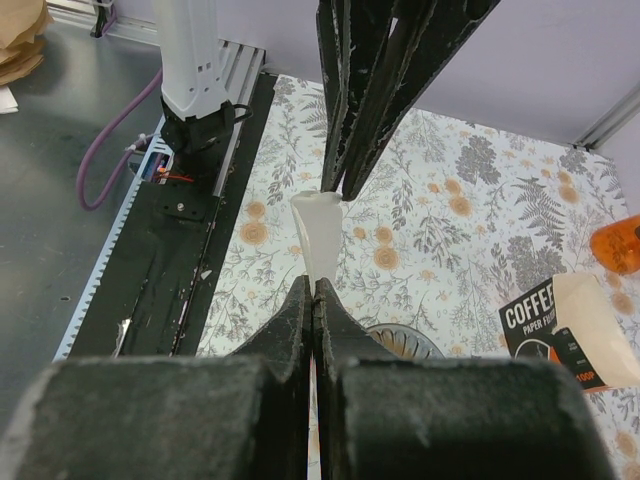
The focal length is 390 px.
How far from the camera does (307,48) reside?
76.0 centimetres

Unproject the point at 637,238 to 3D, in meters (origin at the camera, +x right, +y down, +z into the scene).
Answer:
(0.510, -0.005, 0.619)

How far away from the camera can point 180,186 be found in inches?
22.77

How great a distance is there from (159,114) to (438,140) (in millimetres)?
501

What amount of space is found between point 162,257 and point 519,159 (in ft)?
2.193

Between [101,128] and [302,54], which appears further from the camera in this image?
[302,54]

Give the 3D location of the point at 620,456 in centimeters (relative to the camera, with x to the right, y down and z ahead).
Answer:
(40.1, 28.5, 51.6)

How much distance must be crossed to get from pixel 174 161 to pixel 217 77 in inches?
6.99

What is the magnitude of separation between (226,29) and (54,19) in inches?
12.05

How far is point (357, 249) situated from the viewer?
595 mm

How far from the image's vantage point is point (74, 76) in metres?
0.653

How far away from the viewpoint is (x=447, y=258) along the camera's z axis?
2.023 ft

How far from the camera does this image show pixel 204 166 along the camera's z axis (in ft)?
1.898

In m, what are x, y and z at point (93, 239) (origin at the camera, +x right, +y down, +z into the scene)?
(-0.303, -0.003, 0.525)

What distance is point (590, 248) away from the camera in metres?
0.680

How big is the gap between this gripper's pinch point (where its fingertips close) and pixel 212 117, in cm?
40.2

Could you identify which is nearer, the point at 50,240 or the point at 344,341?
the point at 344,341

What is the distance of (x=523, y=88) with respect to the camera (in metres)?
0.774

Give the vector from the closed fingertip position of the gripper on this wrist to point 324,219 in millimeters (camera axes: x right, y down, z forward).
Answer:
(5, -27, 11)

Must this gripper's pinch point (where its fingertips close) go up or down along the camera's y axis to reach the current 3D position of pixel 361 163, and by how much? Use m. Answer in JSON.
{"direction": "up", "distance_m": 0.047}

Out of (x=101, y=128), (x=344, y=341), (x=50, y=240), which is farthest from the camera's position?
(x=101, y=128)

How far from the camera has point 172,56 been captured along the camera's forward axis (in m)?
0.407

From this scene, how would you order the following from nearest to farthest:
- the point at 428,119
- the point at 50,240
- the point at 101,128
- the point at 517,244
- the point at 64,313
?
the point at 64,313, the point at 50,240, the point at 101,128, the point at 517,244, the point at 428,119

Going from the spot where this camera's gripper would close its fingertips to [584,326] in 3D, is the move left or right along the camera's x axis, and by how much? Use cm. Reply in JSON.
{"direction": "right", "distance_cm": 30.8}

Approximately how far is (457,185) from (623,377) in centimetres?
37.7

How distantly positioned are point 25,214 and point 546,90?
0.924 meters

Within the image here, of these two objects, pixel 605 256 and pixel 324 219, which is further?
pixel 605 256
